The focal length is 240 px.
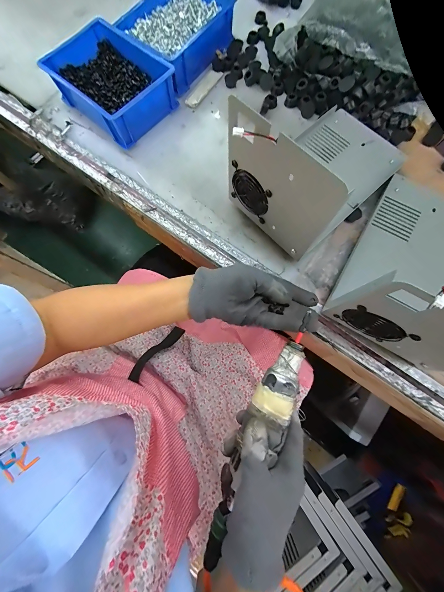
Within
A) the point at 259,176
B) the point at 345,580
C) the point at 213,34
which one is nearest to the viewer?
the point at 259,176

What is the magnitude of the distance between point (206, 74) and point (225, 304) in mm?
483

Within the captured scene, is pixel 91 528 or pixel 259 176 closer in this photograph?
pixel 91 528

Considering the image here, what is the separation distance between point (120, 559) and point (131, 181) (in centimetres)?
46.7

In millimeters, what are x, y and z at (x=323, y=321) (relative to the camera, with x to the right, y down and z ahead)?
(149, 38, 352)

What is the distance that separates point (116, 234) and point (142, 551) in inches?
53.92

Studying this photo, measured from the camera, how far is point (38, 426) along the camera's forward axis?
6.49 inches

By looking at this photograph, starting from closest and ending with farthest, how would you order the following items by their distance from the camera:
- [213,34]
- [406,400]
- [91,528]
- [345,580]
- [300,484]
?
[91,528], [300,484], [406,400], [345,580], [213,34]

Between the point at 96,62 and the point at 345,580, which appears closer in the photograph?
the point at 345,580

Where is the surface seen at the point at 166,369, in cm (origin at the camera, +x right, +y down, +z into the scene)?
(-9.4, 12.4, 40.5)

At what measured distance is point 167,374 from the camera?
0.404m

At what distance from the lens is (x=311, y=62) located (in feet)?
1.421

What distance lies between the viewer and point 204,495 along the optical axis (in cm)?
32.6

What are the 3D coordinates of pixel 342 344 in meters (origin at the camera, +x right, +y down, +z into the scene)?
(0.171, 0.068, 0.340)

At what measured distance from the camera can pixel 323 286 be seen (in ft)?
1.202

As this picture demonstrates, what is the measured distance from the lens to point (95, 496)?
0.585ft

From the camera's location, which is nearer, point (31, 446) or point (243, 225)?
point (31, 446)

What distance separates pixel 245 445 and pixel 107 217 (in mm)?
1325

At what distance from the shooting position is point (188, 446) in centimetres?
35.3

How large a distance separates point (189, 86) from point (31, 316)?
1.645 feet

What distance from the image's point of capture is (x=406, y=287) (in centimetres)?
19.1

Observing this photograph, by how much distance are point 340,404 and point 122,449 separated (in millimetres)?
575

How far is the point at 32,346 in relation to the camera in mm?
237
